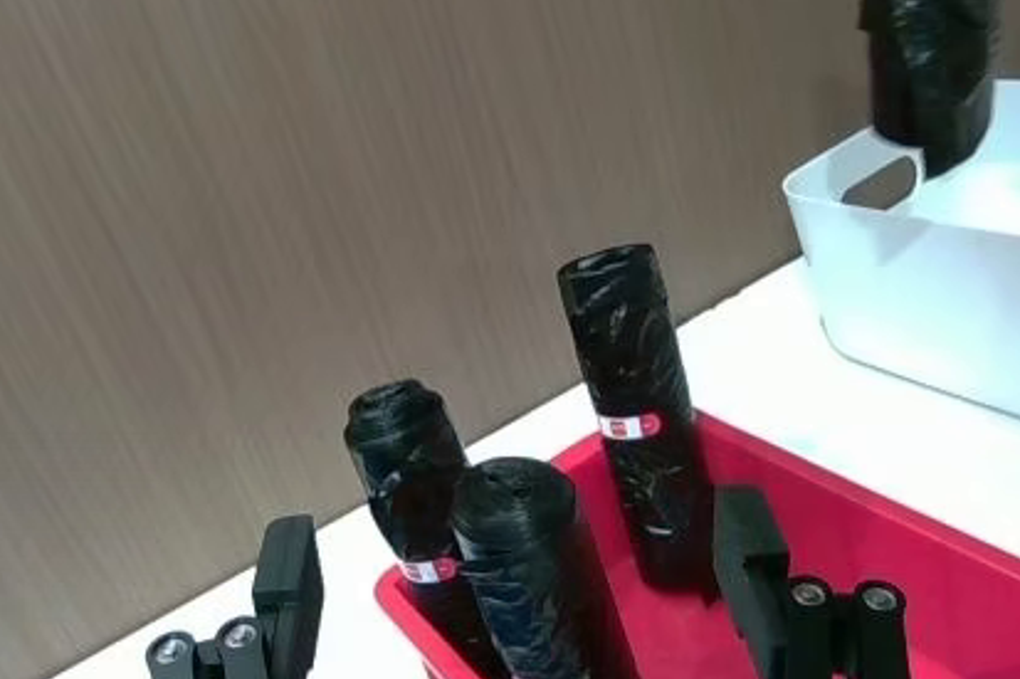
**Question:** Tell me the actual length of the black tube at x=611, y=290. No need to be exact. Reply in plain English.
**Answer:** I make the black tube at x=611, y=290 about 16 cm.

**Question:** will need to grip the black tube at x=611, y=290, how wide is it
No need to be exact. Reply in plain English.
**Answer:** 4 cm or so.

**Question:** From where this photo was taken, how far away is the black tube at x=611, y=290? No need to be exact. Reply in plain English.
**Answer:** The depth is 42 cm.

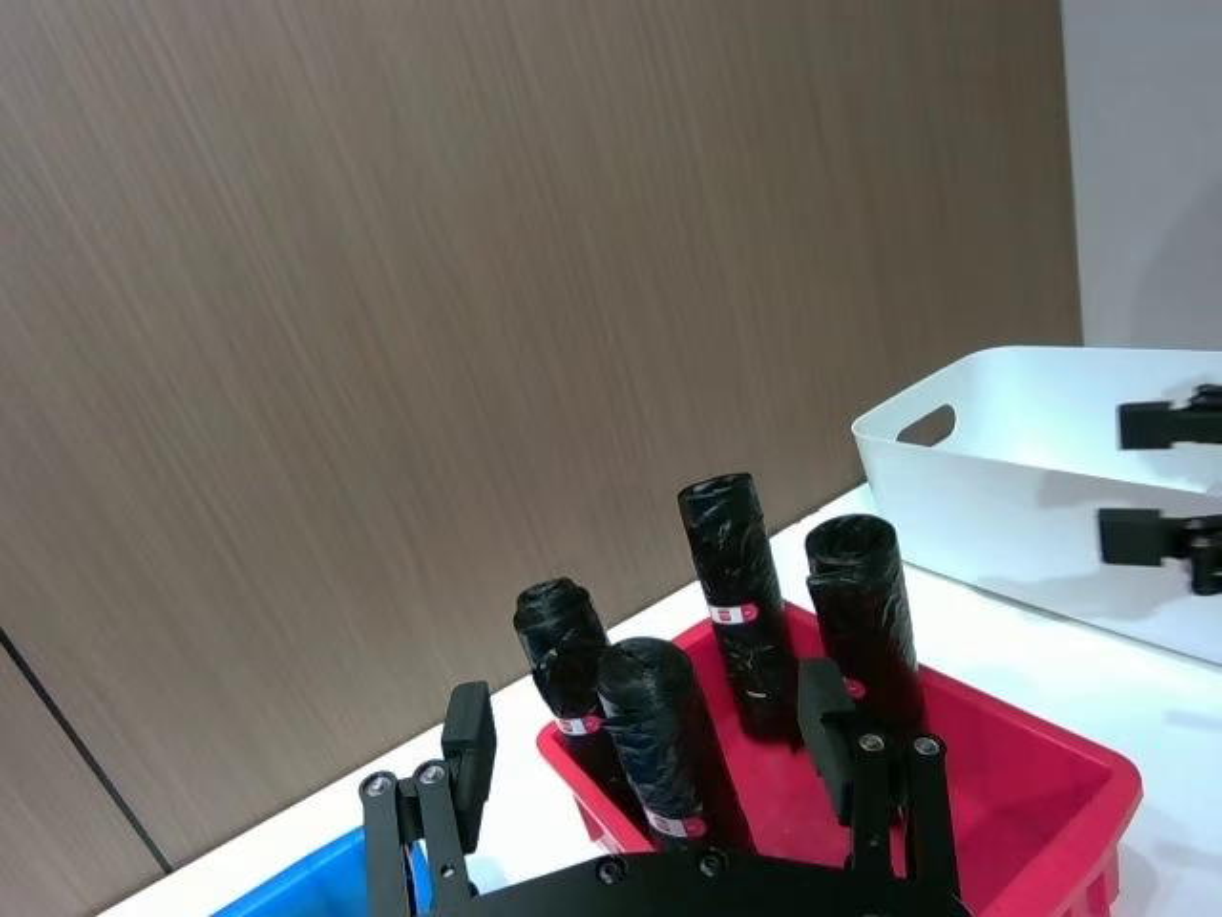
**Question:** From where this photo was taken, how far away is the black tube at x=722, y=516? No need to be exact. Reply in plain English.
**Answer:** The depth is 42 cm.

